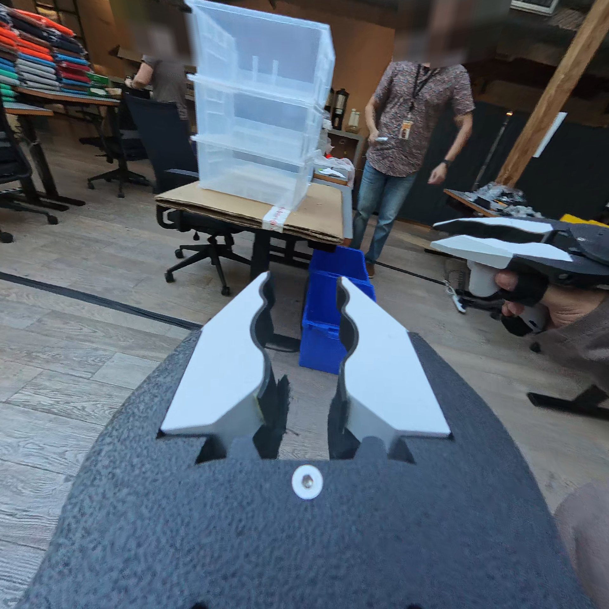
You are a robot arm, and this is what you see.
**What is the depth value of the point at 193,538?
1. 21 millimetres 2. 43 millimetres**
2

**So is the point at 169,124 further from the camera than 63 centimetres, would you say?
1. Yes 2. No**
1

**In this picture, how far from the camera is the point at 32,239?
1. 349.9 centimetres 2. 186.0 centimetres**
2

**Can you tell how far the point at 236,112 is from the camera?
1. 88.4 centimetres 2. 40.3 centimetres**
1

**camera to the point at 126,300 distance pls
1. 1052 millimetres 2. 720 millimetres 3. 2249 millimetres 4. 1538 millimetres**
4

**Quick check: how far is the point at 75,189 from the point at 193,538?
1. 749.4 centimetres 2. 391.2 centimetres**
2

